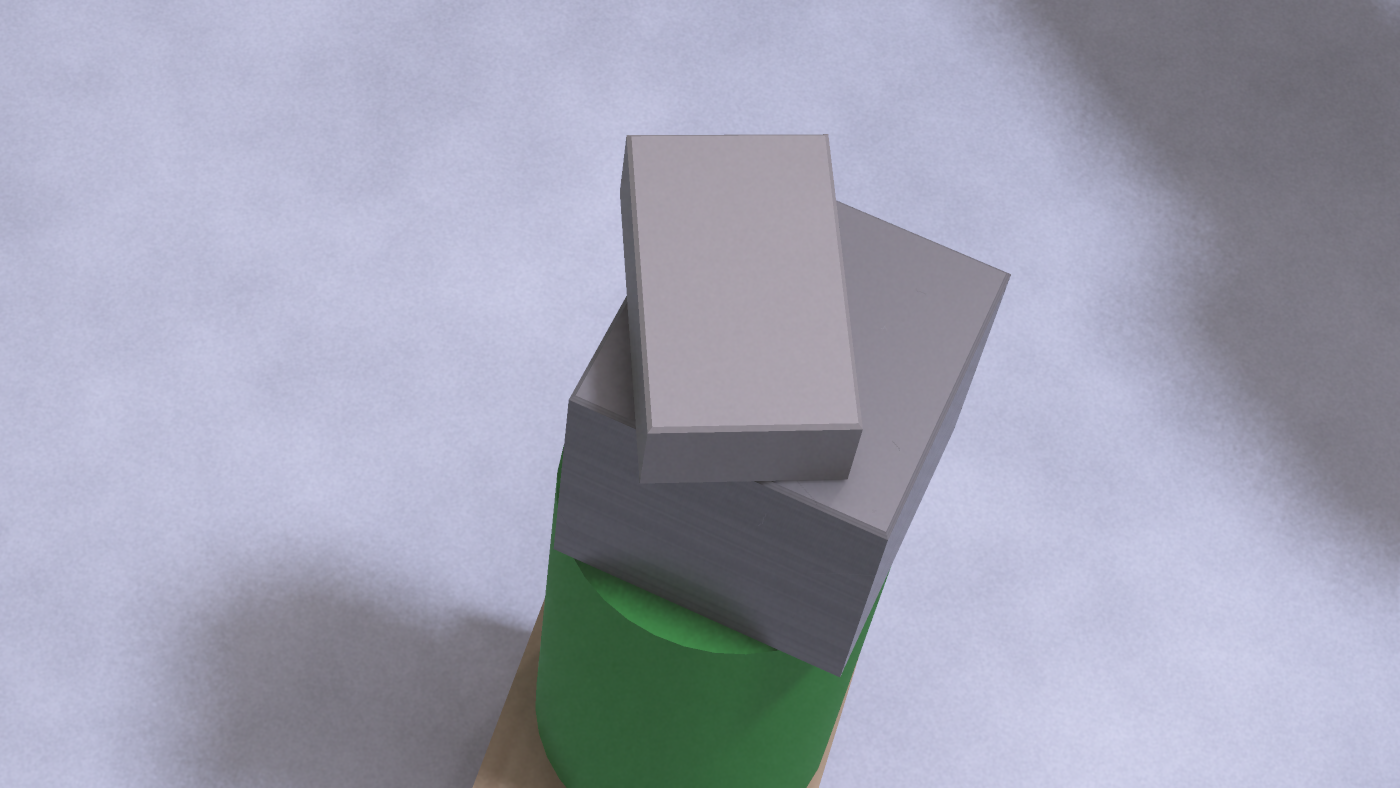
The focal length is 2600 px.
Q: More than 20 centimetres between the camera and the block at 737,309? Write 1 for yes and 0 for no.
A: 1
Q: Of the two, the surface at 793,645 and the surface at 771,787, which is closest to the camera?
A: the surface at 793,645
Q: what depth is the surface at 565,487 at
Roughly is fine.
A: approximately 32 centimetres
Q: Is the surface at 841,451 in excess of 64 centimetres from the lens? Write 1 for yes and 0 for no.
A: 0
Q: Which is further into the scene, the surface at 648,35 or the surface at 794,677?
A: the surface at 648,35
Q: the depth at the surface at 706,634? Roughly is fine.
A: approximately 34 centimetres
